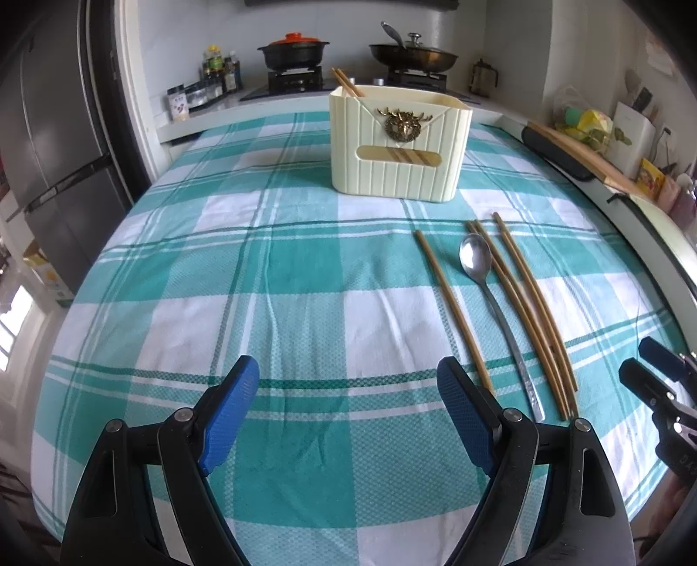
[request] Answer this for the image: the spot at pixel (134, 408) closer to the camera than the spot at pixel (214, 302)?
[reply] Yes
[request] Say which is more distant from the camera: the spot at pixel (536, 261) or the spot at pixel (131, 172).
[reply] The spot at pixel (131, 172)
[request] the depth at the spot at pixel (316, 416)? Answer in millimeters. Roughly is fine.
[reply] 155 mm
